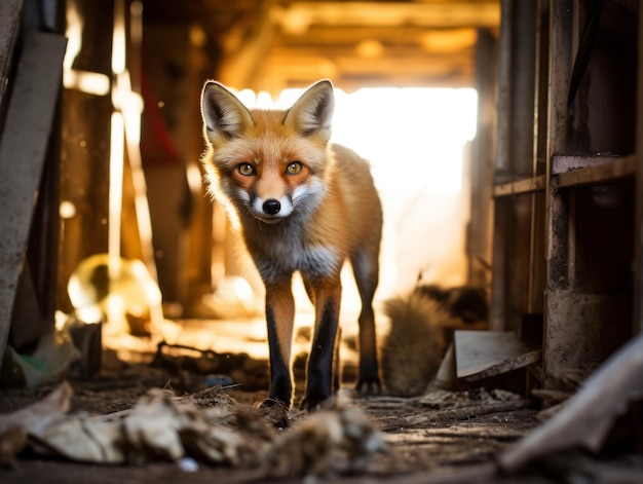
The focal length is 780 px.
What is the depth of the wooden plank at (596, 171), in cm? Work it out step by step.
Opposite edges: (557, 183), (636, 163)
Physical span ≈ 25.7 cm
Apparent span = sqrt((636 - 557)^2 + (183 - 163)^2) = 81 px
Depth = focal length * physical span / apparent span = 780 * 25.7 / 81 = 247.5 cm
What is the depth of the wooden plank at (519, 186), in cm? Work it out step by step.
Opposite edges: (492, 192), (545, 181)
Physical span ≈ 25.0 cm
Apparent span = sqrt((545 - 492)^2 + (192 - 181)^2) = 54 px
Depth = focal length * physical span / apparent span = 780 * 25.0 / 54 = 361.1 cm
